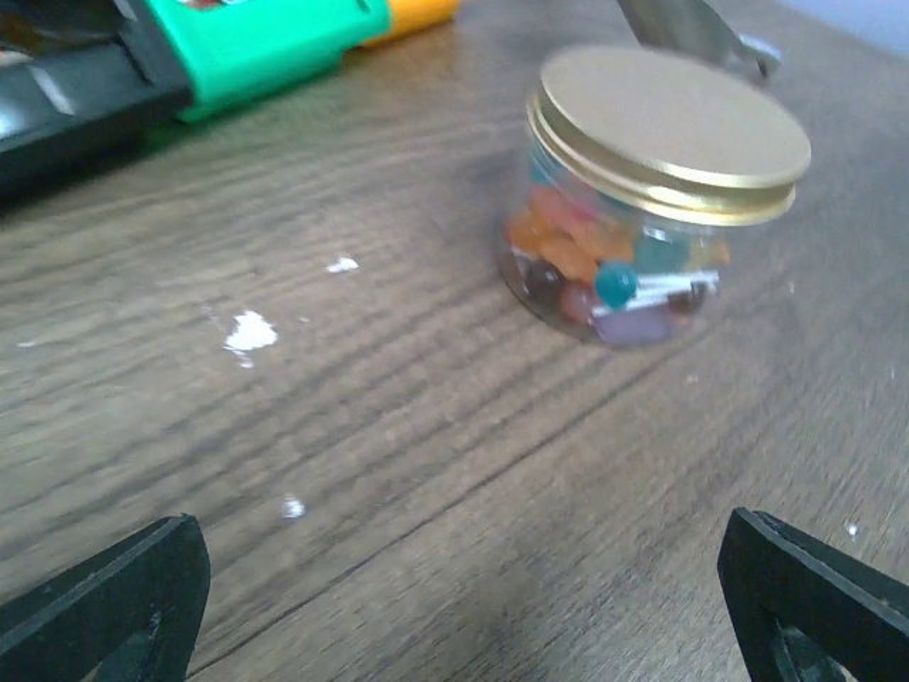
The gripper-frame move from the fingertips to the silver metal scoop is 114mm to the right, 107mm up and 310mm forward.
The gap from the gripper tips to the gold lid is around 124mm.
